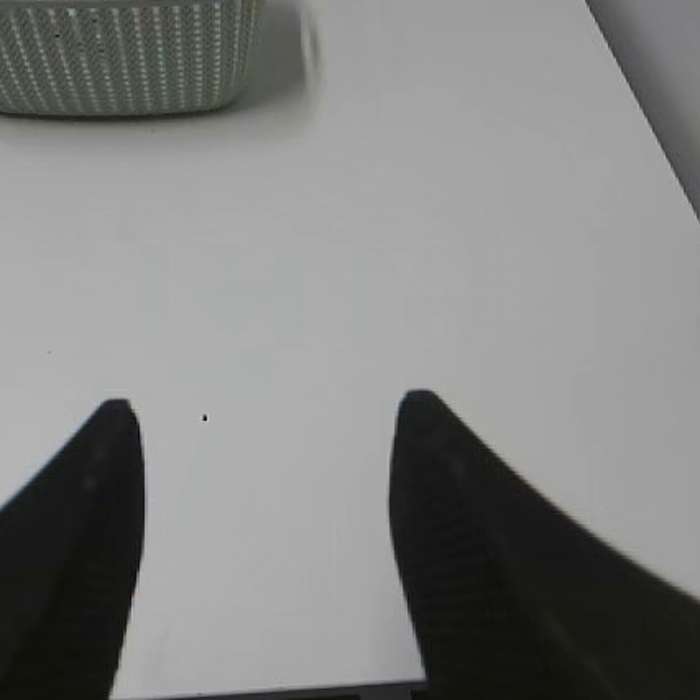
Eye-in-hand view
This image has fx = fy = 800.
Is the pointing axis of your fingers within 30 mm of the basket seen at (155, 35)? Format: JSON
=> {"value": false}
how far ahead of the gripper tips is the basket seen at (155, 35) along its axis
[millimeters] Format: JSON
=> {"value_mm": 361}
